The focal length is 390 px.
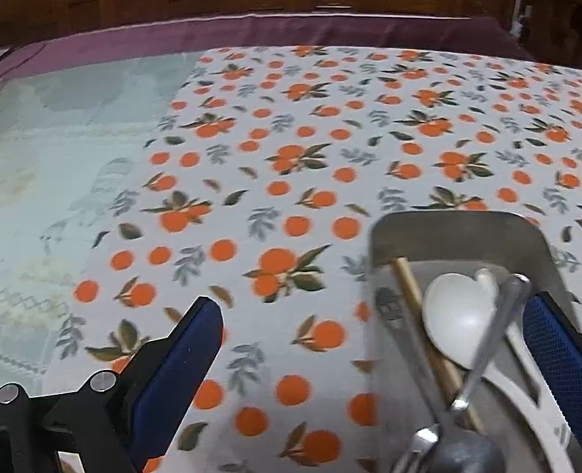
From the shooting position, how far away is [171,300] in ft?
0.912

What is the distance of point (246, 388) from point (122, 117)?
15.45 inches

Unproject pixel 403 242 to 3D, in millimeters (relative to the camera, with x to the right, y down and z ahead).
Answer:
(78, 5, 264)

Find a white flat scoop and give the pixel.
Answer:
(549,408)

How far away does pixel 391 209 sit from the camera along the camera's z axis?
32.2 cm

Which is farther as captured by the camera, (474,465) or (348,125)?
(348,125)

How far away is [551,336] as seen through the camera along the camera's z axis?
0.275 feet

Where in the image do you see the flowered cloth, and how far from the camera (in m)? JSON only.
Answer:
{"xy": [312, 139], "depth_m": 0.398}

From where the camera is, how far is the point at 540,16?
753 millimetres

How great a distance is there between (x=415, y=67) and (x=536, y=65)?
0.805 feet

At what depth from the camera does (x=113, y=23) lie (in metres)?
1.141

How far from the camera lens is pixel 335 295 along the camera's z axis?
0.271m

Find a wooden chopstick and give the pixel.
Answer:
(415, 299)

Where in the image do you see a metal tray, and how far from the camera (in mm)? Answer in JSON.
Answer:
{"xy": [456, 232], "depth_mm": 256}

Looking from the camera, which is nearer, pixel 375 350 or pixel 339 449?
pixel 339 449

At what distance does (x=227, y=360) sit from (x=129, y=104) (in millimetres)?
399

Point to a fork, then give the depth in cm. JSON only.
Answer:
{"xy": [411, 462], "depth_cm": 18.7}

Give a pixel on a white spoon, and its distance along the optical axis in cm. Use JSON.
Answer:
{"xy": [454, 320], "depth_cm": 22.1}

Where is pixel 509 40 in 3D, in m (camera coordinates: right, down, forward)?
(0.607, -0.559, 0.874)

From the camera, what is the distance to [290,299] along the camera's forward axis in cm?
27.3

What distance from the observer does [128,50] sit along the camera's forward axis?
93.0cm

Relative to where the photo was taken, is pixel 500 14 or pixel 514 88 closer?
pixel 514 88

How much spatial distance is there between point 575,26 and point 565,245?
0.718m
